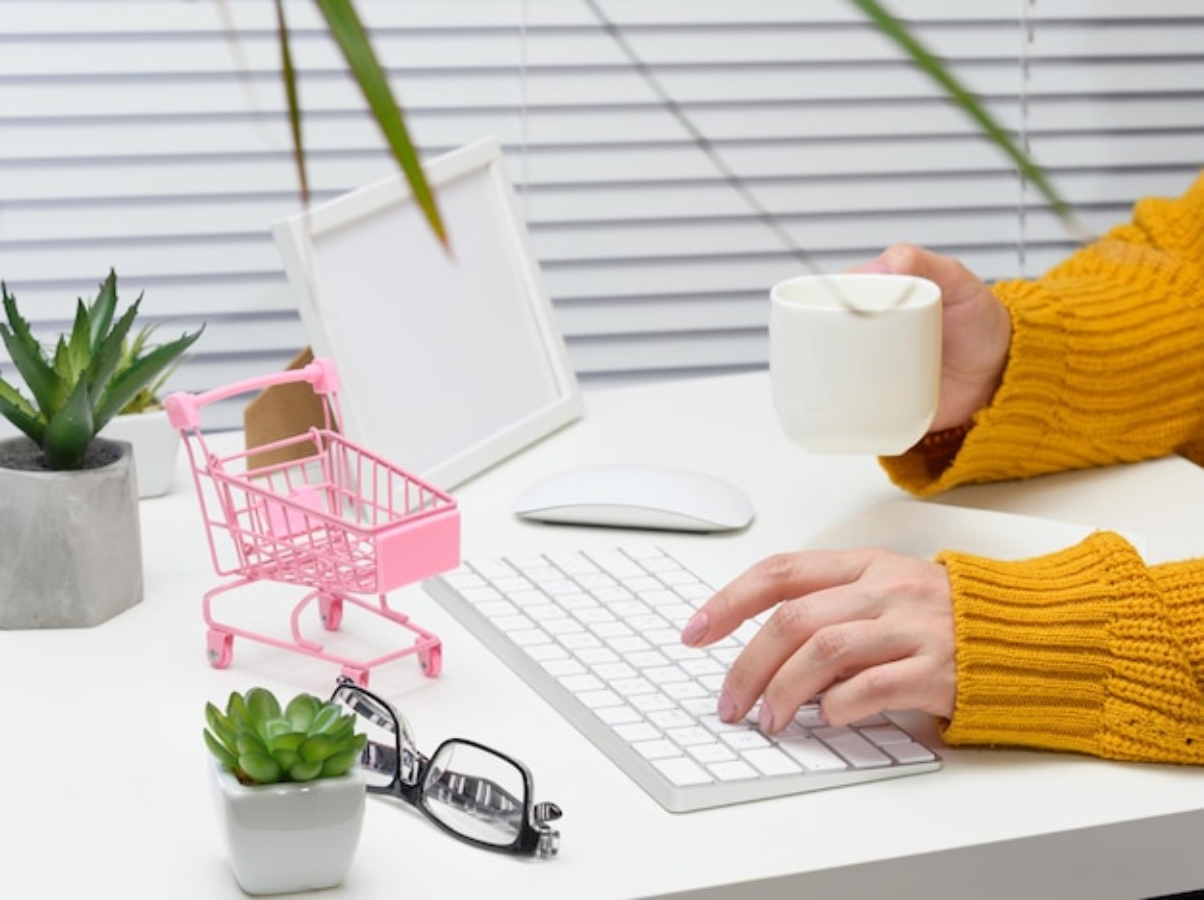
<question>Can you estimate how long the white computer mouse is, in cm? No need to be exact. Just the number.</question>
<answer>11</answer>
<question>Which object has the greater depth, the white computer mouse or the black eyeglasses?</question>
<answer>white computer mouse</answer>
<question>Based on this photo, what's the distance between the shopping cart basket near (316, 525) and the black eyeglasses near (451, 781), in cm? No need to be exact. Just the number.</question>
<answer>17</answer>
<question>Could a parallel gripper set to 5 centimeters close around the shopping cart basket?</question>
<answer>no</answer>
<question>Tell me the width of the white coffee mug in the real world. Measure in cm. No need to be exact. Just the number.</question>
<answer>8</answer>
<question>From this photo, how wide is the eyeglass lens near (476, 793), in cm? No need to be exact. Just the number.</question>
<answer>4</answer>
